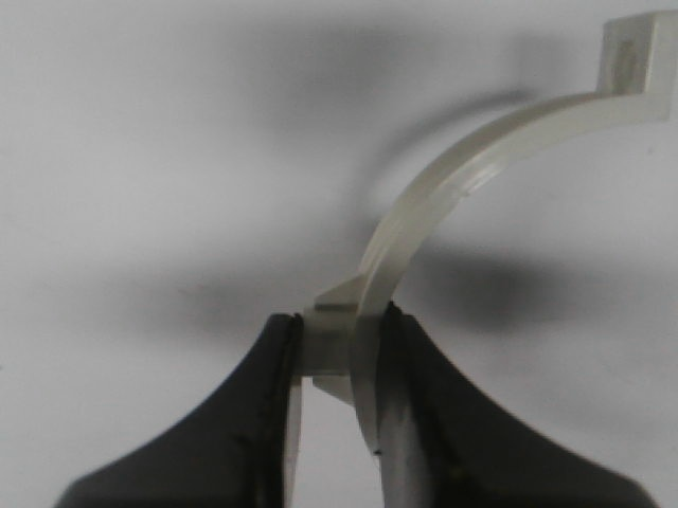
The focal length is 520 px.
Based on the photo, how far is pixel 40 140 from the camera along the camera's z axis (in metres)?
0.157

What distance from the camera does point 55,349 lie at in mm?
172

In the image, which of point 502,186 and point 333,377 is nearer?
point 333,377

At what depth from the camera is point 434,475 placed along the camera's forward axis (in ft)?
0.218

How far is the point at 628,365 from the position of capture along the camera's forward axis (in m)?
0.186

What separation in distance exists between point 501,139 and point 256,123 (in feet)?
0.256

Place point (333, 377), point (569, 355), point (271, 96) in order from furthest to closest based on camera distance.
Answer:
1. point (569, 355)
2. point (271, 96)
3. point (333, 377)

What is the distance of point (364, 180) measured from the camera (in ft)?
0.545

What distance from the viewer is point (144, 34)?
152 millimetres

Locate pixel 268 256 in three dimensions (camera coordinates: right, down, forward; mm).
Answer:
(-23, 9, 170)

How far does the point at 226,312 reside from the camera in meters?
0.173

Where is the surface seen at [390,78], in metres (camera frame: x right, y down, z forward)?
(0.015, -0.046, 0.159)

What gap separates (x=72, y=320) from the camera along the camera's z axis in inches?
6.69

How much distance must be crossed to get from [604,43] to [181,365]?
0.156 meters

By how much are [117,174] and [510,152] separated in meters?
0.116

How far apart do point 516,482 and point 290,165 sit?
0.394 ft

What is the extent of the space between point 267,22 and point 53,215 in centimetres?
8.8

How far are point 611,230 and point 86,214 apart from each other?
0.558 ft

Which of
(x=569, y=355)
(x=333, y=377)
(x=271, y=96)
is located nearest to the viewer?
(x=333, y=377)

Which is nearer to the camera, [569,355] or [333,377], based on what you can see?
[333,377]

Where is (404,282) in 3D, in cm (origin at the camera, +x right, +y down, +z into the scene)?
(2.2, 1.7, 17.4)

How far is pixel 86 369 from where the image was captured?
0.571ft

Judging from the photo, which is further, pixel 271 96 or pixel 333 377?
pixel 271 96
